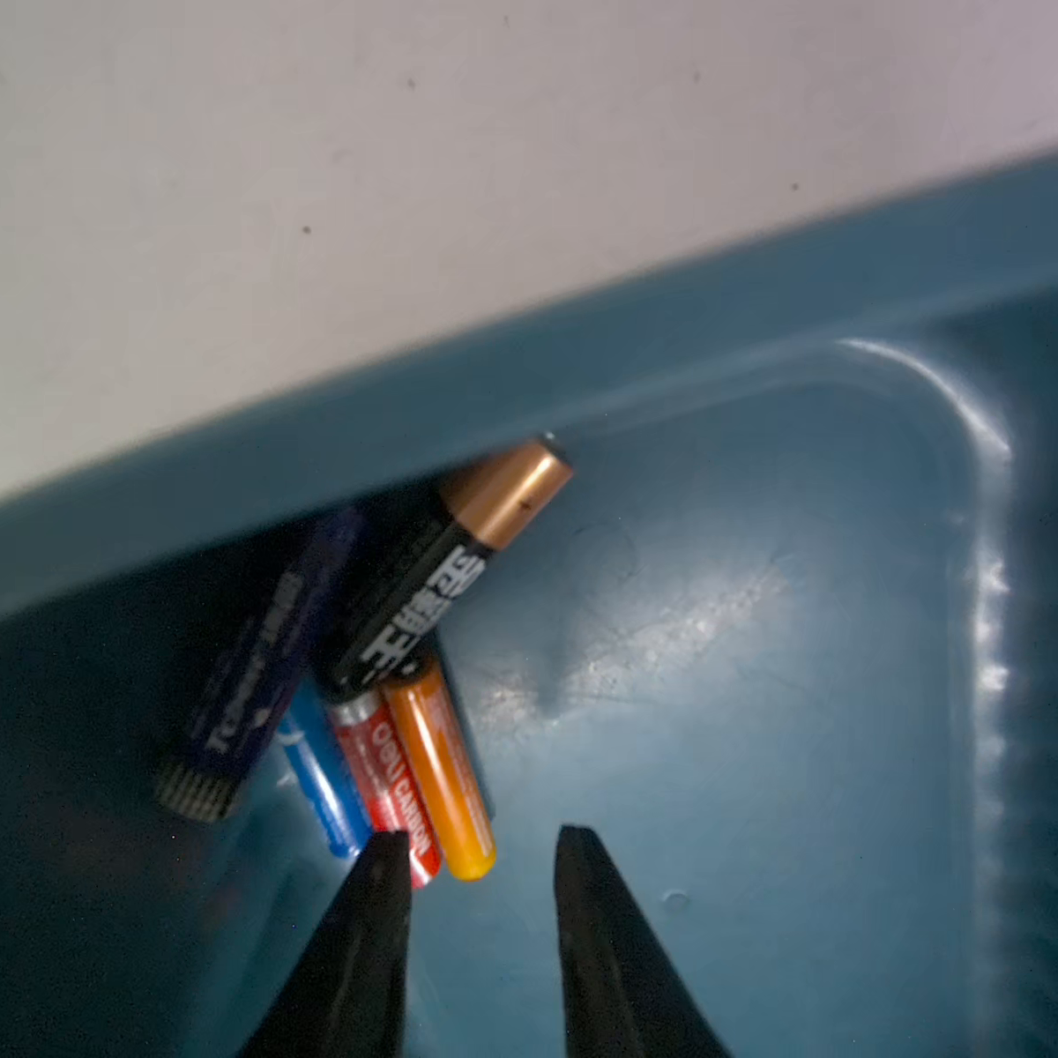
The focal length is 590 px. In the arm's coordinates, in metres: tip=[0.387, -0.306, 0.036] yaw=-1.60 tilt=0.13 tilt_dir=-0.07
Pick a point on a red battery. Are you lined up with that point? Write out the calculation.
Red battery: at (386, 778)
Spot straight below the gripper: (488, 755)
Error right in the picture ≈ -0.020 m
Error up in the picture ≈ -0.002 m
Picture right, in the arm's axes = (cos(yaw), sin(yaw)) = (cos(-1.60), sin(-1.60)) = (-0.029, -1.000)
Picture up, in the arm's axes = (-sin(yaw), cos(yaw)) = (1.000, -0.029)
Move = error right × picture right + error up × picture up = -0.020 × (-0.029, -1.000) + (-0.002) × (1.000, -0.029) = (-0.001, 0.020) m
Target = tip + move = (0.387, -0.306) + (-0.001, 0.020) = (0.386, -0.286) m
Length of the move = √((-0.001)² + 0.020²) = 0.02002 m
Lined up (within 0.02 m)? 0.02002 ≥ 0.02, so no
